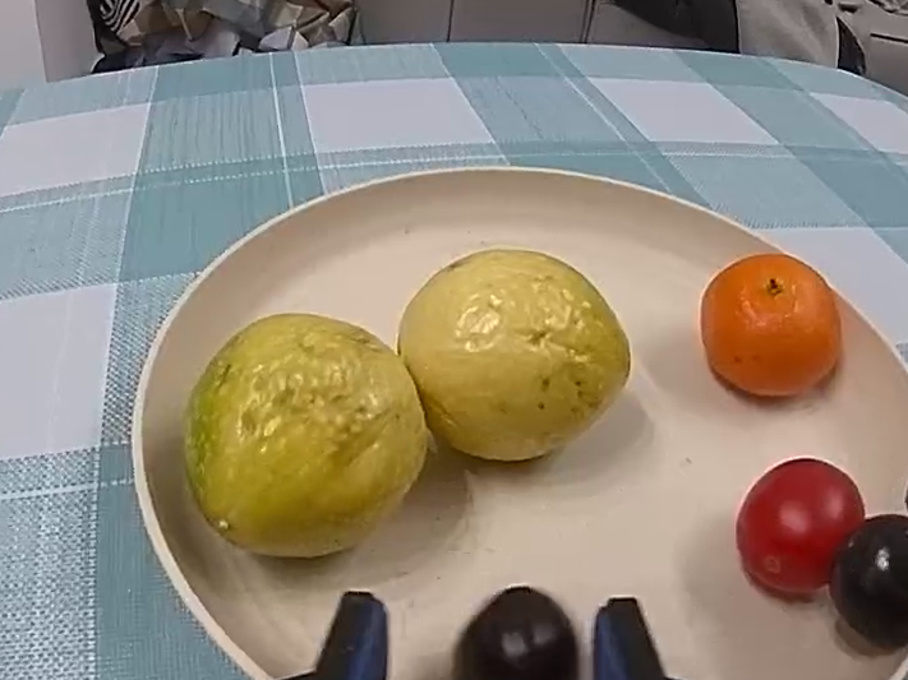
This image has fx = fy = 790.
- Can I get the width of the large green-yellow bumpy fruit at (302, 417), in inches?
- Around 1.8 in.
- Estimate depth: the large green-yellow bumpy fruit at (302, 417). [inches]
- Around 5.3 in.
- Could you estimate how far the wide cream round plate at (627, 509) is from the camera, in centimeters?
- Around 18.3 cm.
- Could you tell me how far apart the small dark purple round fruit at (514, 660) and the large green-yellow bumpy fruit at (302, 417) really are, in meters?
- Around 0.054 m.
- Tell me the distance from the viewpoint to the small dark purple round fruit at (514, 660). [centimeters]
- Around 12.0 cm.
